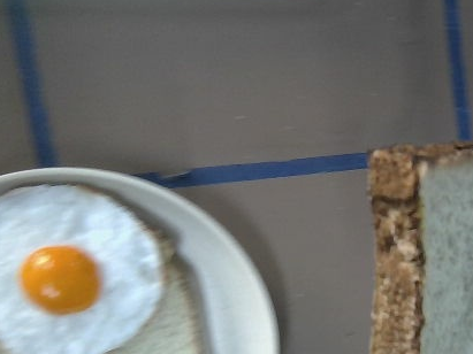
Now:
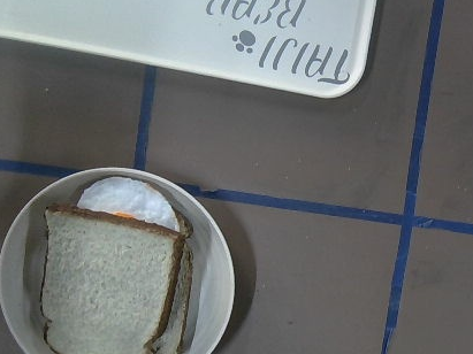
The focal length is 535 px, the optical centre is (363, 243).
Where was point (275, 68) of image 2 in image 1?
out of view
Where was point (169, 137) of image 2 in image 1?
[87, 104]
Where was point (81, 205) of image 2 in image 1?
out of view
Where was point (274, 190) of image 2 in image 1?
[276, 150]
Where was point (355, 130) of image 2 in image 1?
[368, 35]
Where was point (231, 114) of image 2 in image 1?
[179, 46]
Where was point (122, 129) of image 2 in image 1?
out of view
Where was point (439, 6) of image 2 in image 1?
out of view
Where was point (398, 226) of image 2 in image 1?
hidden
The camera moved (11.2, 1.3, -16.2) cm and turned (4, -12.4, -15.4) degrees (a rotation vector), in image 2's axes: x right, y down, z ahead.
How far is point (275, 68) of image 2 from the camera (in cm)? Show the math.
Match in image 1: out of view, so can't triangulate
Depth by eye ≈ 47.5 cm
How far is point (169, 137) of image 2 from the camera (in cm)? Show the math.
Match in image 1: (87, 104)
Lens distortion: small
Corrected for the turn = (87, 104) rotated by (-4, 12.4, 15.4) degrees = (260, 104)
Shift in x = 260 - 169 = 91 px
Pixels from centre = 260 - 363 = -103 px
Depth = (focal length · move right - pixels from centre · move ahead) / shift = (535 · 11.2 - (-103) · (-16.2)) / 91 = (5992 - 1668.6) / 91 = 4323.4 / 91 = 47.5 cm
